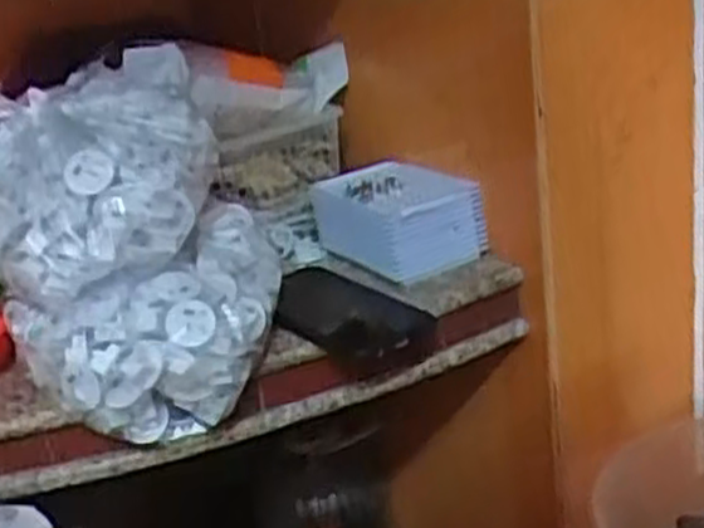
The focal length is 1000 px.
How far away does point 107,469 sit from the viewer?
28.11 inches

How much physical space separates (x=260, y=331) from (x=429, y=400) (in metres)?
0.395

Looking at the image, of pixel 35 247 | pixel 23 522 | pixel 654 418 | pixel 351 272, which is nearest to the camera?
pixel 23 522

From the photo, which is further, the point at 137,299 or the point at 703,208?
the point at 703,208

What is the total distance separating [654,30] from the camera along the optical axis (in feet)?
2.618

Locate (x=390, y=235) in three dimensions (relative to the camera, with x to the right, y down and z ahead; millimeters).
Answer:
(31, -23, 816)

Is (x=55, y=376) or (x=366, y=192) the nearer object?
(x=55, y=376)

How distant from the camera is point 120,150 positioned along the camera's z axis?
660 millimetres

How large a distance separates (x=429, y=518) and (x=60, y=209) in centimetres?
65.4

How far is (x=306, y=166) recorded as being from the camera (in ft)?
3.094

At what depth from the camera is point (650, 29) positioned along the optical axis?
79.4cm

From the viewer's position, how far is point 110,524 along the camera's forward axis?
108.3cm

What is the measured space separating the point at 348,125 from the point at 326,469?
1.267ft

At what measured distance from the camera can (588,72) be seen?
0.769 m

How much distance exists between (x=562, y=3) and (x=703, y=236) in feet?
0.976

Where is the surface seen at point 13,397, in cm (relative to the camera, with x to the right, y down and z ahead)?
(-23.8, 9.4, 70.2)

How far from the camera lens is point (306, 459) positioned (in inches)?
43.02

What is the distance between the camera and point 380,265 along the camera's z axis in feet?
2.716

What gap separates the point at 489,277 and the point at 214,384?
26.3 centimetres

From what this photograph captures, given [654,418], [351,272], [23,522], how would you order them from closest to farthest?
[23,522], [351,272], [654,418]

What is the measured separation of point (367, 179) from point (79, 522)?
19.77 inches

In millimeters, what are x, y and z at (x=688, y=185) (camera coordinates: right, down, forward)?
(295, -69, 875)

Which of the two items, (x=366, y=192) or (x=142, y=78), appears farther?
(x=366, y=192)
